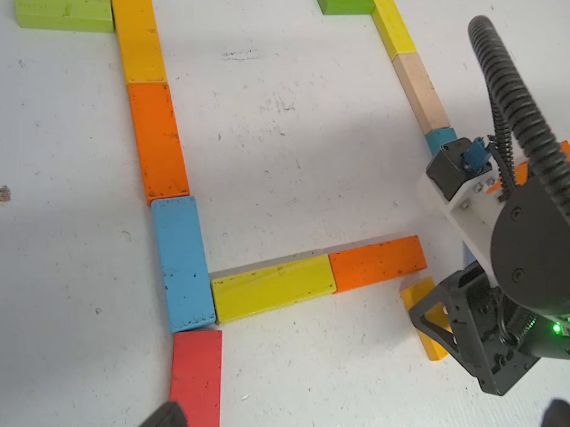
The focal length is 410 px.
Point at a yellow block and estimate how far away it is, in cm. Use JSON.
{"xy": [248, 293], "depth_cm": 29.2}
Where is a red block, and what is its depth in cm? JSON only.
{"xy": [195, 389], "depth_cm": 25.8}
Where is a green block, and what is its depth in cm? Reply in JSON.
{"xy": [53, 6], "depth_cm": 30.8}
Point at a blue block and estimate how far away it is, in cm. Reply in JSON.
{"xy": [175, 211], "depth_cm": 29.0}
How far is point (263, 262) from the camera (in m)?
0.317
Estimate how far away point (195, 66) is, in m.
0.354
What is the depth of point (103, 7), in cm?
32.4
